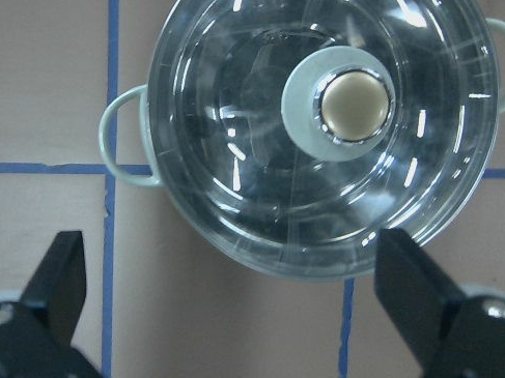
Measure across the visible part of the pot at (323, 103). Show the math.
Physical span ≈ 24.2 cm
Edge pixels: (178, 2), (468, 196)
Span in pixels = √((468 - 178)² + (196 - 2)²) = 349 px
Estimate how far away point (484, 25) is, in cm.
32.4
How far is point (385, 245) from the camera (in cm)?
13.8
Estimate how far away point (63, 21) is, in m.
0.450
